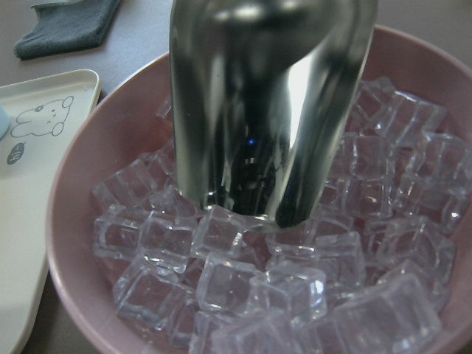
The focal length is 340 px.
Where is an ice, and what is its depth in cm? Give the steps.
Position in the image: (223, 284)
Edge pixels: (200, 278), (249, 294)
Span in the image = √((249 - 200)² + (294 - 278)²) = 52 px
Actual span ≈ 2.2 cm
Distance from the camera = focal length · actual span / span in the image = 340 · 2.2 / 52 = 14.4 cm
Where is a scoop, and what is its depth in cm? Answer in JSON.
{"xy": [266, 73], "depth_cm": 14.7}
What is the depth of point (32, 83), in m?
0.403
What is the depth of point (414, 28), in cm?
33.6
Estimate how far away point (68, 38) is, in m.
0.451
